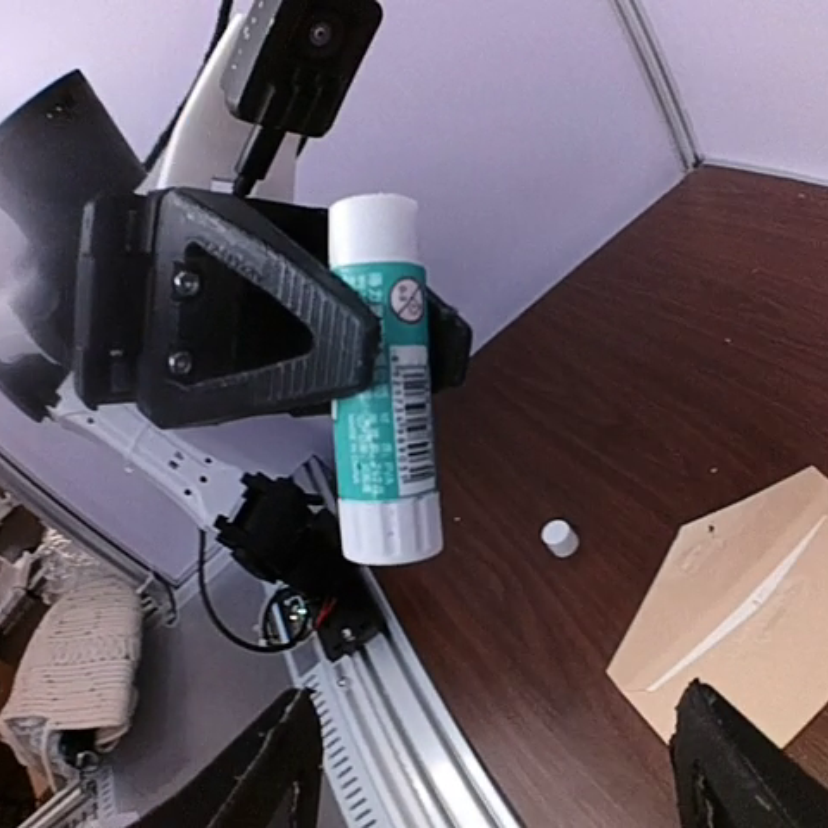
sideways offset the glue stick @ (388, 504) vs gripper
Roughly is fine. About 0.02 m left.
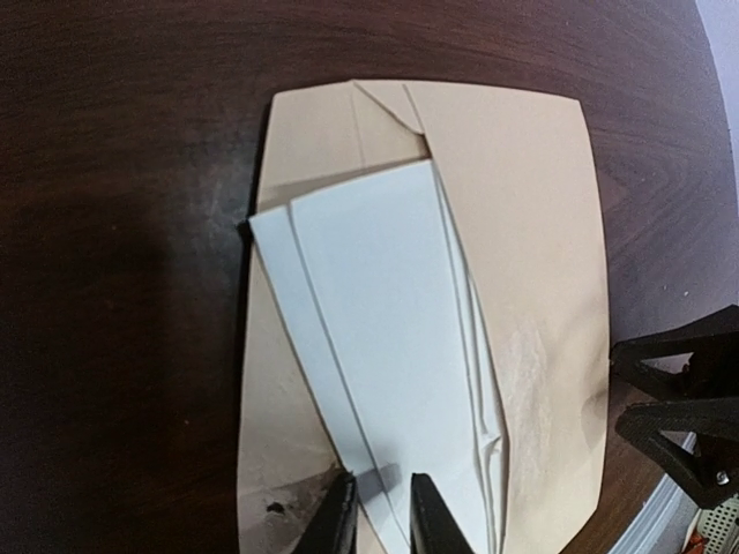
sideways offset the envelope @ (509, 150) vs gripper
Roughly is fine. About 0.04 m right.
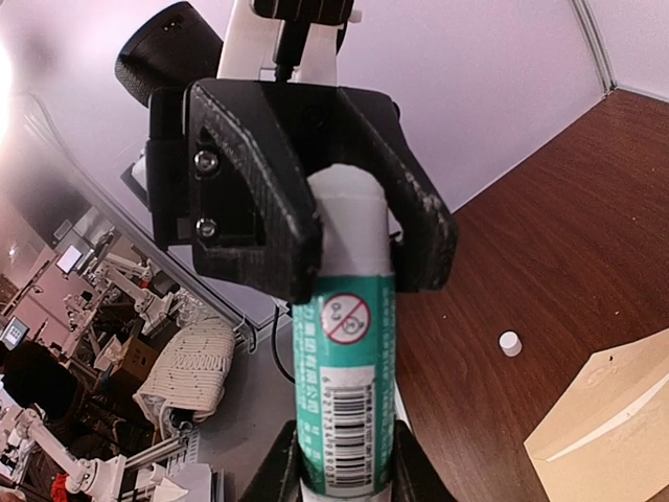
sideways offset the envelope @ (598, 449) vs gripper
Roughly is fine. About 0.25 m right.
